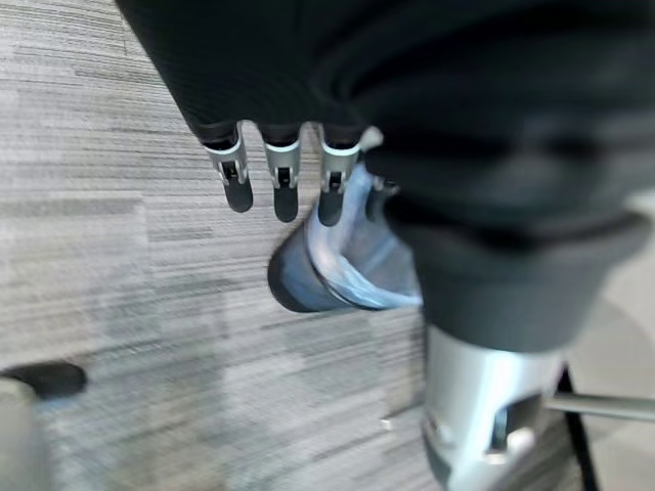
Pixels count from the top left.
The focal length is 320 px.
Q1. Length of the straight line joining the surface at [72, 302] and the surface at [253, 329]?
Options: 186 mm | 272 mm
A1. 272 mm

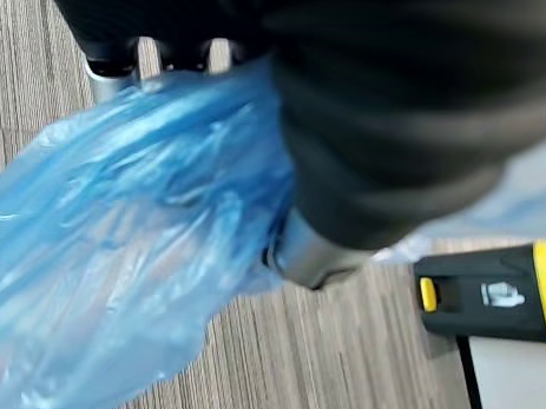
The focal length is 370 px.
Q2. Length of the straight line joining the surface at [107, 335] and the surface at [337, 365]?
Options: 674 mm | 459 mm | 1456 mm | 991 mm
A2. 991 mm

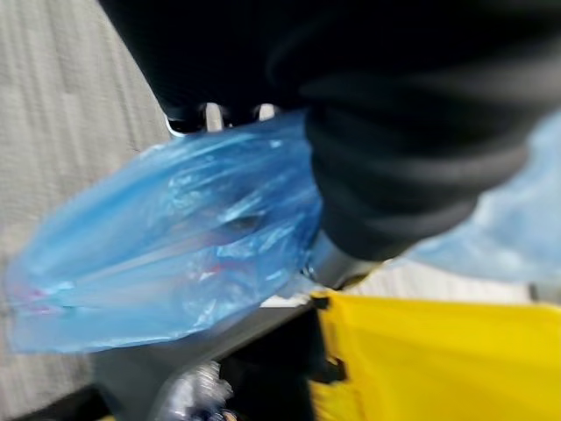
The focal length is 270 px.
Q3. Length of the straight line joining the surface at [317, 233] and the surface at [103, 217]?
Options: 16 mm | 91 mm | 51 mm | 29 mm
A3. 91 mm

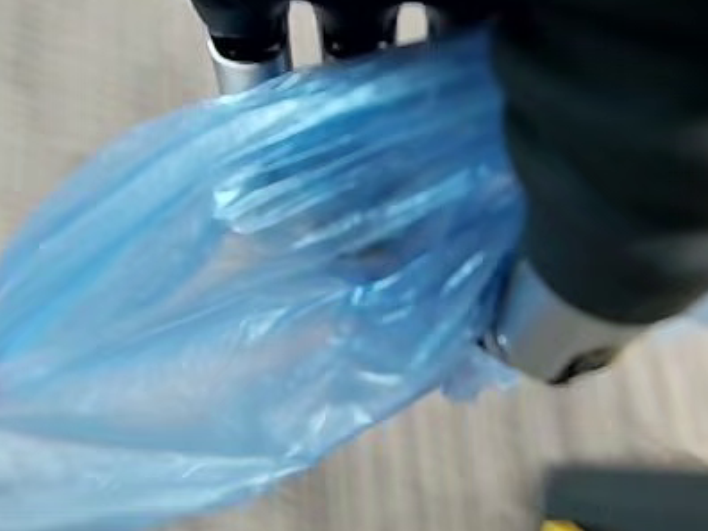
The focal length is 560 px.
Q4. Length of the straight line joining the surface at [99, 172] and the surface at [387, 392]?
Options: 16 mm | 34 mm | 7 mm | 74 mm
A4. 74 mm

